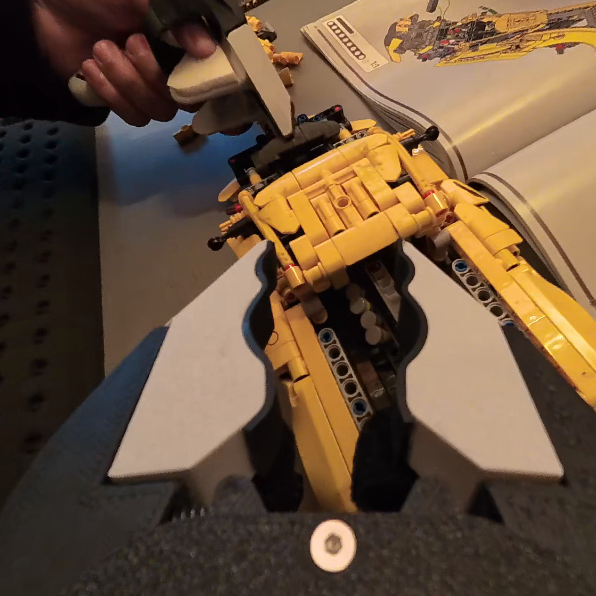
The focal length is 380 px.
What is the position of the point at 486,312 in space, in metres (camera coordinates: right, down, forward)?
(0.049, 0.004, 0.092)

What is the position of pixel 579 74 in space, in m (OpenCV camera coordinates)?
(0.163, -0.129, 0.196)

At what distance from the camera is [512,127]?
0.20 meters

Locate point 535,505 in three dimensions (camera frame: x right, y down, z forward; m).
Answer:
(0.037, 0.031, 0.055)

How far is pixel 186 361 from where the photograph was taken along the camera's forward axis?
0.286ft

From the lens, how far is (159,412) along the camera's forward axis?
0.250 feet

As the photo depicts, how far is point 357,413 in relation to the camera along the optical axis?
143mm

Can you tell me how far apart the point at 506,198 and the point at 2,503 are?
0.28 metres

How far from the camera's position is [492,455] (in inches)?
2.43

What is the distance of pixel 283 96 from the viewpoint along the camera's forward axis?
213mm

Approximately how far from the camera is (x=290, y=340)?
160mm

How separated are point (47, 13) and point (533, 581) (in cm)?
33.4

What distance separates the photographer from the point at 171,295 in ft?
0.84

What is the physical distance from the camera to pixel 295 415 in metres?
0.15
